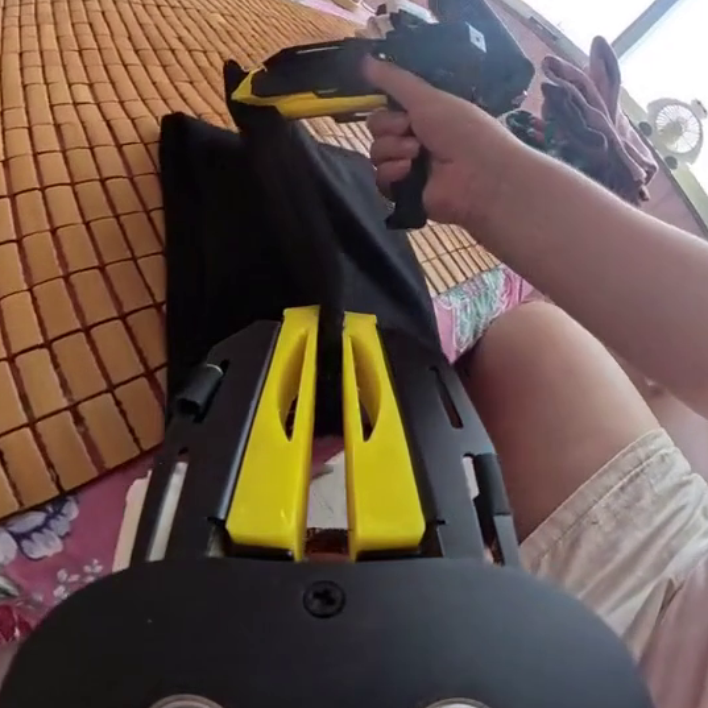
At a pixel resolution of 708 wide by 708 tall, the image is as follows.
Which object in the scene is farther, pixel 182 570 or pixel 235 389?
pixel 235 389

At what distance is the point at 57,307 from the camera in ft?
0.507

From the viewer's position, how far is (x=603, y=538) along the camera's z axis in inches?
8.20

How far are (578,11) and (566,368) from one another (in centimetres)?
171.0

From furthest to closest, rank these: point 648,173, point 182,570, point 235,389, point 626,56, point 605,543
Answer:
point 626,56, point 648,173, point 605,543, point 235,389, point 182,570

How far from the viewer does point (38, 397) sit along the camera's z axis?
0.136 m

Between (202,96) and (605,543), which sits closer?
(605,543)

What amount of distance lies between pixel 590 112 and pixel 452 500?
2.366 feet

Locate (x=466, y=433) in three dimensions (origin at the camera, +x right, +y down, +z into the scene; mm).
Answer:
(26, 18, 83)

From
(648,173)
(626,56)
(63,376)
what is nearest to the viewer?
(63,376)

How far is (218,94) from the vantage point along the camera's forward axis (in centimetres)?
30.2

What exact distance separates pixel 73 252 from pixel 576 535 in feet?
1.218

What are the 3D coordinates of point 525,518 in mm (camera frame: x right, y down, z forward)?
(136, 133, 265)

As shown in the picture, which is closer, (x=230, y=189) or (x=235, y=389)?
(x=235, y=389)

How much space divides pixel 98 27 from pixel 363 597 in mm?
527

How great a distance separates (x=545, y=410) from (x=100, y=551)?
34.3 centimetres

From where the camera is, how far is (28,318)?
144 millimetres

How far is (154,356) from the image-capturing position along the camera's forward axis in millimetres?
179

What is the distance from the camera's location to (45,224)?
0.535 feet

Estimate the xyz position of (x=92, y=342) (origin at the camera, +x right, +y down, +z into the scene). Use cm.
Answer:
(-13.3, -0.3, 16.1)

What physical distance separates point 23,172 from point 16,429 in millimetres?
167

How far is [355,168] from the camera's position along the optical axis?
0.332m

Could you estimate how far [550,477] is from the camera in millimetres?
273
